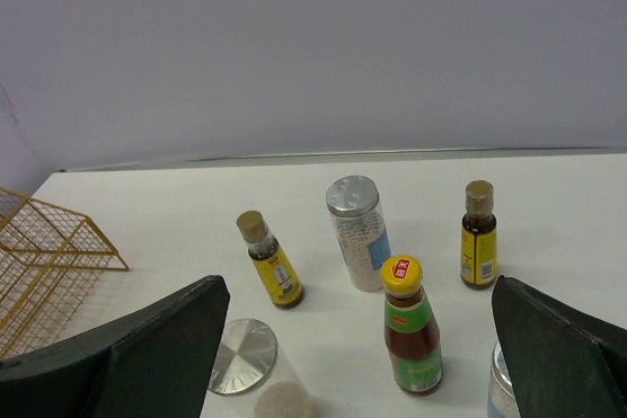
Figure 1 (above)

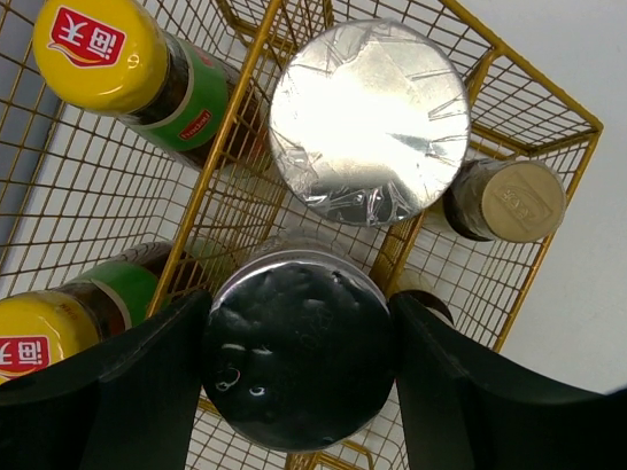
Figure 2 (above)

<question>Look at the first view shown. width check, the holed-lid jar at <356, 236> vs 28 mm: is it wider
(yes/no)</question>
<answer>Yes</answer>
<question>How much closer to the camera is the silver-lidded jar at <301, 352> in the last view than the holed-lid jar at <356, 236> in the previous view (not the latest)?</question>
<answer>376 mm</answer>
